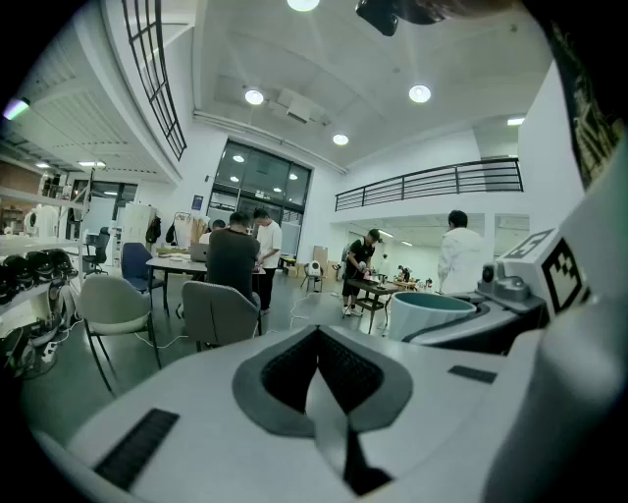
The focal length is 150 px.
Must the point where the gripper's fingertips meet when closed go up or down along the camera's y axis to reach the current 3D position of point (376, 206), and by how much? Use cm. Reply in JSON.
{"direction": "up", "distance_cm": 148.5}

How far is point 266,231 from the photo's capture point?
6.337 feet

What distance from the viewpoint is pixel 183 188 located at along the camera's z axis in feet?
11.052

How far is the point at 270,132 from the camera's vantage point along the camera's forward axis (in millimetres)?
4336

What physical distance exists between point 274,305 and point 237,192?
13.496 feet

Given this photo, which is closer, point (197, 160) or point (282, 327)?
point (282, 327)

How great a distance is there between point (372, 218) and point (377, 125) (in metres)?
3.034

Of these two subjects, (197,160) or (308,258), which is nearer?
(197,160)

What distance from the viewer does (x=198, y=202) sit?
12.180 ft

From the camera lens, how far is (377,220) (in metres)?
4.642

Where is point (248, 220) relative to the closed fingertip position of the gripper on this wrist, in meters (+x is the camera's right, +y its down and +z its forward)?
(-0.562, -0.314, 1.044)

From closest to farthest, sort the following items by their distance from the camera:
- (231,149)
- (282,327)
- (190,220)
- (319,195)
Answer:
1. (282,327)
2. (190,220)
3. (231,149)
4. (319,195)

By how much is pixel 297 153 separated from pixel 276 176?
4.133 feet

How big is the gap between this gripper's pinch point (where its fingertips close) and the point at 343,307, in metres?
2.912

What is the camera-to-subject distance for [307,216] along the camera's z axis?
227.61 inches

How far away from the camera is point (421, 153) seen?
3.325m

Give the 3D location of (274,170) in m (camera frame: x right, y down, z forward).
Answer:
(-1.579, -3.107, 5.134)

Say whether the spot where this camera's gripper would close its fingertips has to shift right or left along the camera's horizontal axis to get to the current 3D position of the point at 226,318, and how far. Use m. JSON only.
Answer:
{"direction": "left", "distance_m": 0.456}

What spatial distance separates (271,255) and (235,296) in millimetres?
1300

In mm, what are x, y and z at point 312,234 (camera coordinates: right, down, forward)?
(-134, -719, 5967)

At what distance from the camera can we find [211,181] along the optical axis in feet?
12.584

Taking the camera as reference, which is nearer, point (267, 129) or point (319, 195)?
point (267, 129)

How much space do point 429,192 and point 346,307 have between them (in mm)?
3515

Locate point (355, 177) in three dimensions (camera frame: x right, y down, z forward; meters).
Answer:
(1.624, -3.052, 5.586)

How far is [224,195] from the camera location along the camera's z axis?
4333 millimetres

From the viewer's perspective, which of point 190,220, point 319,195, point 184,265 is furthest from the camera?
point 319,195

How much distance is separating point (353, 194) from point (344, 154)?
1.708 metres
